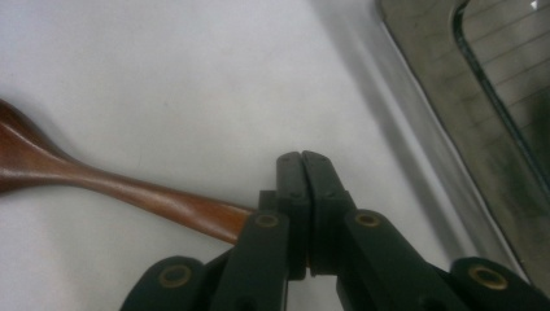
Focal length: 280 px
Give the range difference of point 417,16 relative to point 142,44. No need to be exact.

-2 cm.

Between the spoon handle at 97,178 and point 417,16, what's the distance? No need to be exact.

Just about 13 cm.

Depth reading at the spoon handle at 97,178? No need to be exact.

11 cm.

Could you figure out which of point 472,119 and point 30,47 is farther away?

Point 30,47 is farther.

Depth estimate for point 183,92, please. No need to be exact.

Depth: 12 cm.

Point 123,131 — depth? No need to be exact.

12 cm or so.

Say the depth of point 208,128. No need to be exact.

About 12 cm.

